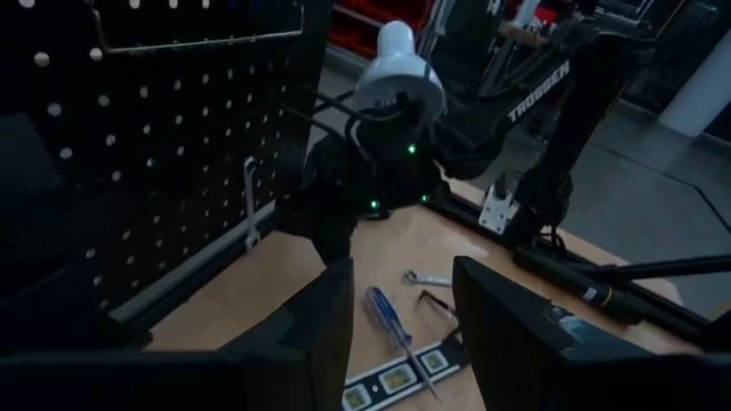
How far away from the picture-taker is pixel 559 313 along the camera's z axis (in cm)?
7.0

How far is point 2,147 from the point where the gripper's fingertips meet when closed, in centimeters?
25.7

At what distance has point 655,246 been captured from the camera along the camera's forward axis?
2.687m

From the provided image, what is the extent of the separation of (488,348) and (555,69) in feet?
1.458

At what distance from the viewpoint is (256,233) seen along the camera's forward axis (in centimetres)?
52.5

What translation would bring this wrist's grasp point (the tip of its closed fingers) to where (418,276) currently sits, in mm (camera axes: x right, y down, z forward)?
(69, 88, 472)

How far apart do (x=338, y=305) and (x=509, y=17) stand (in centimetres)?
290.8

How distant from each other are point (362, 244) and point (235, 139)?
0.272 m

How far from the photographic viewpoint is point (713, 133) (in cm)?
507.7

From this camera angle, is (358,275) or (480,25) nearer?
(358,275)

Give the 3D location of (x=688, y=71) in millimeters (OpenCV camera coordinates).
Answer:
(4234, -1821, 4834)

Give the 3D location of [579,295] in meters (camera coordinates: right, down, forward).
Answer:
(0.377, 0.153, 0.652)

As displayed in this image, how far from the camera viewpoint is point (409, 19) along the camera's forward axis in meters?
3.152

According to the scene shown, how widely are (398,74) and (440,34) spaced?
10.861ft

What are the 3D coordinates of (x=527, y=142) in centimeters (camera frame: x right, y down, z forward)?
(150.6, -63.3, 348.4)

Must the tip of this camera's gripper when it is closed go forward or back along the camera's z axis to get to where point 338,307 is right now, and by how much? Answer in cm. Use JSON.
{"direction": "back", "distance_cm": 3.2}

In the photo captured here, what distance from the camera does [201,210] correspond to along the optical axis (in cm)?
42.2

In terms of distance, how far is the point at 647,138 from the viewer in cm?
508.2

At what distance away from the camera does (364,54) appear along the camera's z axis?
3.514 meters

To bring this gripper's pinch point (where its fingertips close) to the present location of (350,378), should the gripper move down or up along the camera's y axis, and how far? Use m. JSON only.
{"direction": "down", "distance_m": 0.168}

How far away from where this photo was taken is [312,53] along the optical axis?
0.476 m

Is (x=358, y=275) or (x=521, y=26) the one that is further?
(x=521, y=26)

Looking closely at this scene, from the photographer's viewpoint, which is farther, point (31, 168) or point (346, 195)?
point (346, 195)

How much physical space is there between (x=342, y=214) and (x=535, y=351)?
37.9cm

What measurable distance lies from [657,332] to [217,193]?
2.492ft

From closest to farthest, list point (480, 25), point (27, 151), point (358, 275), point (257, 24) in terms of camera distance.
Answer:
1. point (27, 151)
2. point (257, 24)
3. point (358, 275)
4. point (480, 25)

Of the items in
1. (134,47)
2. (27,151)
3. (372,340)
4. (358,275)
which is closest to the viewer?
(27,151)
